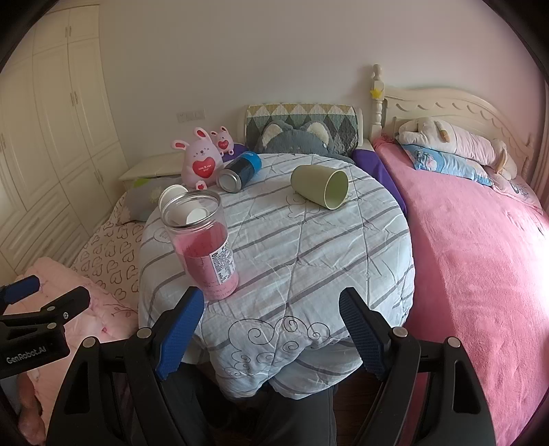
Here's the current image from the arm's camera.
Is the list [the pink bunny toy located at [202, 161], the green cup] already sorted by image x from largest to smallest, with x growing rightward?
No
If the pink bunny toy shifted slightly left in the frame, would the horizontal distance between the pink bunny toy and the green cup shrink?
No
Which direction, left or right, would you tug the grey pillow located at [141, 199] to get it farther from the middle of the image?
Left
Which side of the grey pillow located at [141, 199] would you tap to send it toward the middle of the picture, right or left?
Left
